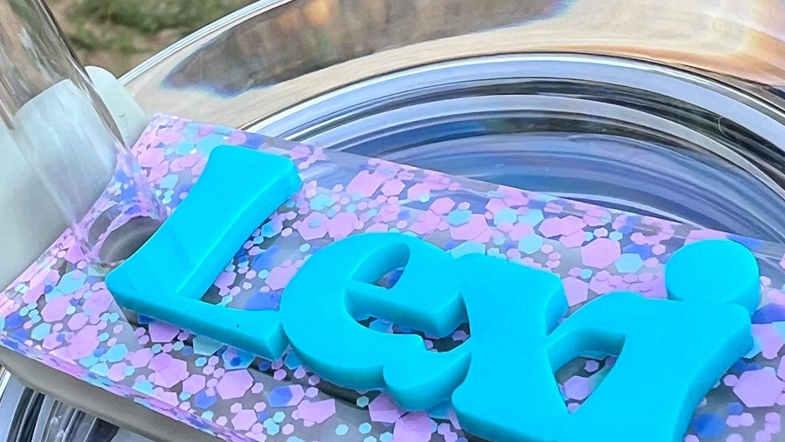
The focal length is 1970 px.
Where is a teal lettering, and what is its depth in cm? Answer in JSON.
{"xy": [455, 301], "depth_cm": 18.2}
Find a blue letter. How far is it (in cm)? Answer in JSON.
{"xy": [209, 249], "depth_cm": 19.3}
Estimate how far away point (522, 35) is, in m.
0.23
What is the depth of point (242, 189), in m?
0.20
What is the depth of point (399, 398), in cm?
17.8
